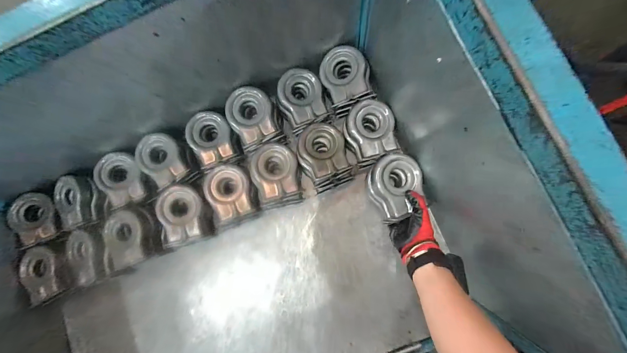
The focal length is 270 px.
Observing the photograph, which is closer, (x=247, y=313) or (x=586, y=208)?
(x=586, y=208)

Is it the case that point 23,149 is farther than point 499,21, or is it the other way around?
point 23,149

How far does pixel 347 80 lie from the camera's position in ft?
1.789

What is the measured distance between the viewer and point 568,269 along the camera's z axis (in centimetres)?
25.2

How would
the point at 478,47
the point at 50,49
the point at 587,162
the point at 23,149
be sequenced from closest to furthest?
the point at 587,162
the point at 478,47
the point at 50,49
the point at 23,149

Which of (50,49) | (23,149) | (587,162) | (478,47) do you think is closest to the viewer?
(587,162)

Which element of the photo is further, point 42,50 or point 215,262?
point 215,262

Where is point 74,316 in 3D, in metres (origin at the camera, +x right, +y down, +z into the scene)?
(-0.580, 0.340, 0.645)

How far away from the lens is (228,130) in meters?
0.590

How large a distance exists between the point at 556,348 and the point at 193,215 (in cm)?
63.4

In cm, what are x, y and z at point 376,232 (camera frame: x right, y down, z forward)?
(14.4, 12.8, 60.7)

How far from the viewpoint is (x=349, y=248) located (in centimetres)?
61.6

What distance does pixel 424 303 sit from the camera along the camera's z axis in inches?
15.38

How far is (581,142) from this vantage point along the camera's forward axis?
20.5 centimetres

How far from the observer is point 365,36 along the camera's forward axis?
20.82 inches

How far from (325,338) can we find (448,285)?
33.0 cm

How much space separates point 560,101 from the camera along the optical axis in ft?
0.691

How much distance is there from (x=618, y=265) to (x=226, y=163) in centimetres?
58.3

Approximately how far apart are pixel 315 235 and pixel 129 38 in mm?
481

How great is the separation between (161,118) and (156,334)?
1.611 feet

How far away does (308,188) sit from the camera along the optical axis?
634 mm

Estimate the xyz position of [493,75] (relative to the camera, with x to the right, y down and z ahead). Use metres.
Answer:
(0.164, -0.092, 0.243)

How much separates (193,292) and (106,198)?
297 millimetres
